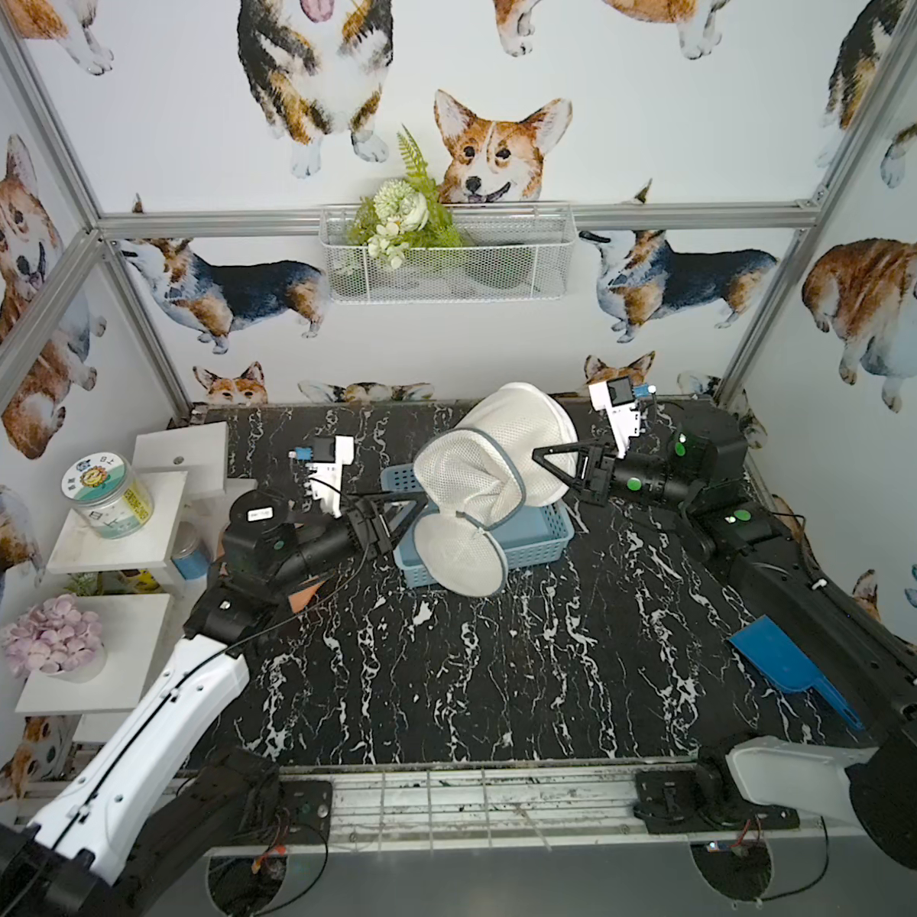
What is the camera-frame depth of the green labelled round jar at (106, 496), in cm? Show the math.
Physical span ~ 9.9 cm
Edge pixels: (78, 524), (134, 467)
Span in the image = sqrt((134 - 78)**2 + (524 - 467)**2) = 80 px
Focal length ~ 570 px
Depth = focal length * physical span / span in the image = 570 * 9.9 / 80 = 70.5 cm
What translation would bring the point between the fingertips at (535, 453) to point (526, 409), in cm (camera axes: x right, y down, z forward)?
-1.4, -5.4, -1.8
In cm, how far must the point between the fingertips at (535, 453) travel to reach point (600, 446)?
8.6
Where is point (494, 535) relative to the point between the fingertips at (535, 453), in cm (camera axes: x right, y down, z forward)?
-4.5, 11.1, 6.1
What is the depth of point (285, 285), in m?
1.051
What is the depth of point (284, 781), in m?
0.783
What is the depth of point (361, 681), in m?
0.864
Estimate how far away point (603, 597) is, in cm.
95.0
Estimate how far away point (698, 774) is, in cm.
69.0
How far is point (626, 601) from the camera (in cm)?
94.9
